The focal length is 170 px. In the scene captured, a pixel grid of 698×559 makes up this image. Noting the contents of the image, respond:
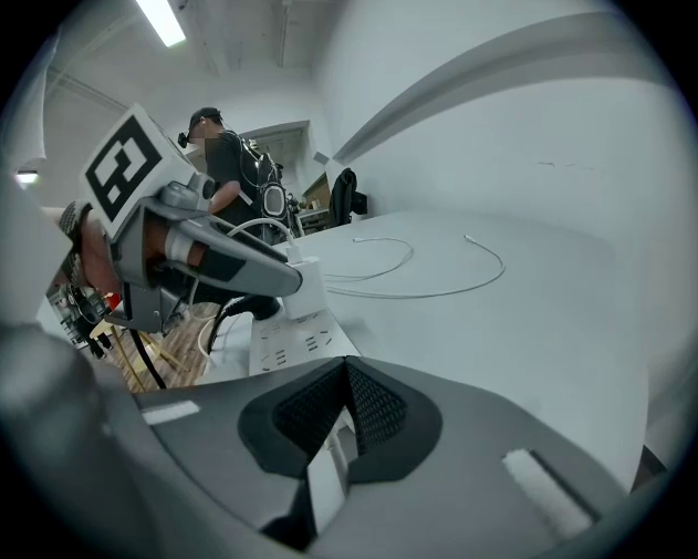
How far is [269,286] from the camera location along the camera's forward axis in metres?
0.122

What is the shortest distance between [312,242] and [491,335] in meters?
0.629

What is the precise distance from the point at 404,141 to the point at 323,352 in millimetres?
1536

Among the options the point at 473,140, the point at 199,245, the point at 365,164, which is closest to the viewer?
the point at 199,245

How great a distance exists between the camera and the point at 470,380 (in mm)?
102

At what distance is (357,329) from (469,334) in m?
0.118

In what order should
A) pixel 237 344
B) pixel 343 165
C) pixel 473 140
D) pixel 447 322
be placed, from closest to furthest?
pixel 447 322 → pixel 237 344 → pixel 473 140 → pixel 343 165

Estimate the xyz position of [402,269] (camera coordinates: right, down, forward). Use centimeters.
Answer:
(9.7, -1.8, 29.3)

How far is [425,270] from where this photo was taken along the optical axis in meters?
0.273

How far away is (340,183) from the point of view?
1568 mm

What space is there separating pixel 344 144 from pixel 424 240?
6.466 ft

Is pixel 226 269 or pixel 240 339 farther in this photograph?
pixel 240 339

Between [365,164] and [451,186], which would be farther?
[365,164]

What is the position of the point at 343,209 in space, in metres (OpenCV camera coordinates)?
(-0.058, -0.719, 1.628)

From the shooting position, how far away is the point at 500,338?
4.83 inches

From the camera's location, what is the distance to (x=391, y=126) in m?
1.088

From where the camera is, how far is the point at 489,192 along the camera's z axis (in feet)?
2.100

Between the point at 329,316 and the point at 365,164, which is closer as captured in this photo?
the point at 329,316

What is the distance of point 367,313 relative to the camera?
0.670ft

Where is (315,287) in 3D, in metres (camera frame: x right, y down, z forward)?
(-0.032, 0.008, 0.160)

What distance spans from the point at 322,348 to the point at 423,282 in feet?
0.585

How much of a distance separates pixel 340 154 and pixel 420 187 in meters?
1.597

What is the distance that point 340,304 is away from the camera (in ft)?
0.765
